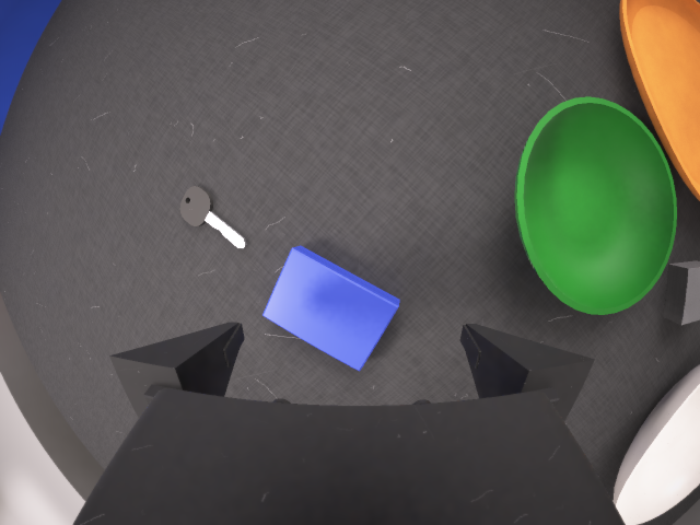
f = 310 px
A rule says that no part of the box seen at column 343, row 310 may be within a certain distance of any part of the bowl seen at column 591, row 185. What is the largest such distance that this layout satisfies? 6.3 centimeters
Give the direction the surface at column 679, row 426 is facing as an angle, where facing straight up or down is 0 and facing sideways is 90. 0 deg
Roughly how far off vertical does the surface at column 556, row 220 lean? 90 deg
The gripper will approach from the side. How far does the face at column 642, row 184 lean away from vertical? 40 deg
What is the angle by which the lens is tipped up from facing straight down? 13 deg
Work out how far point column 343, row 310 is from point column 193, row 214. 10.8 centimeters
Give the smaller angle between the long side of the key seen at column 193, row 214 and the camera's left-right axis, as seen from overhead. 35 deg
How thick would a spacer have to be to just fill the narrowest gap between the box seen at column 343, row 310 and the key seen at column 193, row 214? 2.9 centimeters
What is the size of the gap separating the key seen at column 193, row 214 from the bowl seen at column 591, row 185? 13.8 centimeters
